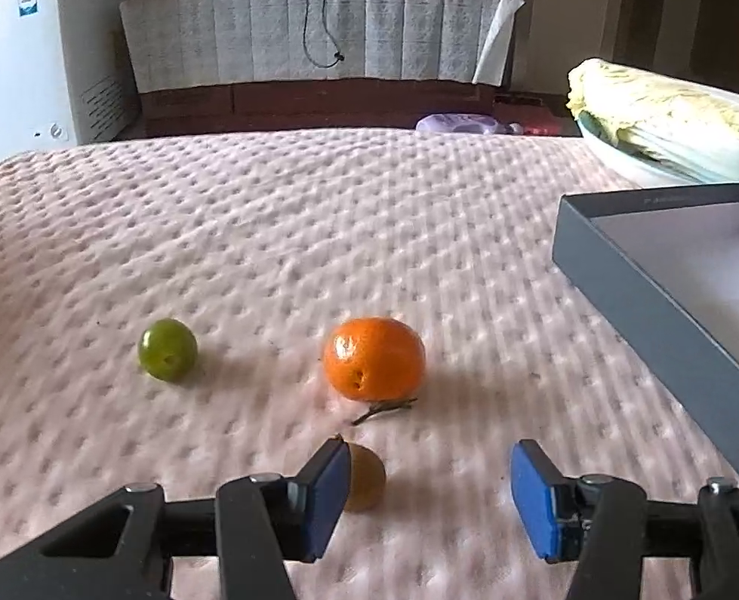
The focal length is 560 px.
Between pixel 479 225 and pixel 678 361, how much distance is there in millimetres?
168

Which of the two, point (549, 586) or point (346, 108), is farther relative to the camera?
point (346, 108)

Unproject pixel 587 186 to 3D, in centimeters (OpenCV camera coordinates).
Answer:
(16.6, -9.0, 40.7)

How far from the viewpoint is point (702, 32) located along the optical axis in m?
2.795

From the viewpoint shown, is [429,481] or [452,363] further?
[452,363]

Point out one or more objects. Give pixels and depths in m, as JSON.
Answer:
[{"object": "small brownish fruit", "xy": [367, 478], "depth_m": 0.184}, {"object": "small green fruit", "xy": [167, 350], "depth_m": 0.232}, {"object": "cover", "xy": [283, 226], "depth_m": 0.351}, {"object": "box", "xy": [660, 331], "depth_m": 0.229}]

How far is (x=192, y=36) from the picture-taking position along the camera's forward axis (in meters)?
1.581

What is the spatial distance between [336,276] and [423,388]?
0.307 feet

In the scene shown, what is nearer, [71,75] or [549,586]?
[549,586]

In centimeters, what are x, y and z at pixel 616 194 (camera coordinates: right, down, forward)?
(14.2, -6.3, 30.2)

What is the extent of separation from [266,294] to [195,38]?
5.272 ft

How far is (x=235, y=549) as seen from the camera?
0.077 meters

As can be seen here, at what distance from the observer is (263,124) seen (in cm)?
175.1

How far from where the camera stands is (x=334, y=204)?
376 millimetres

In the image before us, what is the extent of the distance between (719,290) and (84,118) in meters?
1.792

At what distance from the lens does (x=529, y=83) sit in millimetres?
2014

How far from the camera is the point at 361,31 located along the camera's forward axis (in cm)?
156.3

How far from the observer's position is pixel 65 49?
138.0 cm
